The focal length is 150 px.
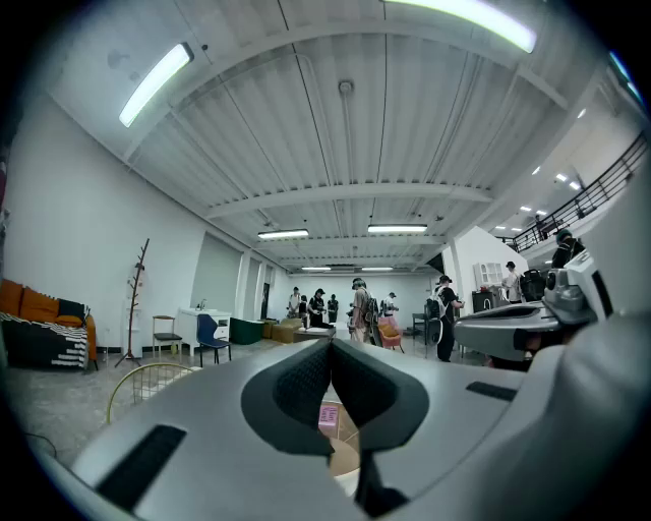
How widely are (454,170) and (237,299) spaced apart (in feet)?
17.499

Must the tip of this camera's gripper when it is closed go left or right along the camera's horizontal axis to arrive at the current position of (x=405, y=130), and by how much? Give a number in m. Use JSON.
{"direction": "right", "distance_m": 0.831}

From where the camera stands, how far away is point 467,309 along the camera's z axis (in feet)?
8.089

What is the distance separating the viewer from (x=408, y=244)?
3.625 meters

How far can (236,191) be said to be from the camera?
7.471 feet

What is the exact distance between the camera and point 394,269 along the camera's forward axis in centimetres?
492.4

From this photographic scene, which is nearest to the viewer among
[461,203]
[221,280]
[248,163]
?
[248,163]

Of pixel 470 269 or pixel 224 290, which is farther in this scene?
pixel 224 290

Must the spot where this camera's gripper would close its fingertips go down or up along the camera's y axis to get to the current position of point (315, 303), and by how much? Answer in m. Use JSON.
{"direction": "down", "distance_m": 0.966}

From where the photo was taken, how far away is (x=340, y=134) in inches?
55.10

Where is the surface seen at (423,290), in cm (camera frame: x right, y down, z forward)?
(325.9, 96.8, 465.6)

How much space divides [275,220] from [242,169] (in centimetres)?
145.4

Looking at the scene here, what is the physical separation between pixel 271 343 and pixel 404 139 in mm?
4768

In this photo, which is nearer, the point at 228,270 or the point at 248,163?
the point at 248,163

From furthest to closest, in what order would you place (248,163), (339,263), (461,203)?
(339,263) > (461,203) > (248,163)

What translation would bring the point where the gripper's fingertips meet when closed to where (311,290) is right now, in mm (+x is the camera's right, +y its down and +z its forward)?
(-514, 889, 4864)

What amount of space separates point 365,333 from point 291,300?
9.727 feet

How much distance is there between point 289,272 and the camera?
538.7 centimetres

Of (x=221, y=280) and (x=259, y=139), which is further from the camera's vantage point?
(x=221, y=280)

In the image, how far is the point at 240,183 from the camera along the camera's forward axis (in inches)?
82.83

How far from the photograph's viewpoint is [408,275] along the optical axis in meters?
4.854

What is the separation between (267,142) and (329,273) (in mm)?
4083

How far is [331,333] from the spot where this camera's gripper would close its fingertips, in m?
2.021

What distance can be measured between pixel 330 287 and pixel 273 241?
226.9cm

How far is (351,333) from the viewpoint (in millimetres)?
2321

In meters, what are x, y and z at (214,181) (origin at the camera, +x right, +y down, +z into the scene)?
(-1.831, -1.304, 1.991)

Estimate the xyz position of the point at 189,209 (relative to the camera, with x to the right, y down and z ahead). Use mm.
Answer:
(-2614, -1007, 2260)
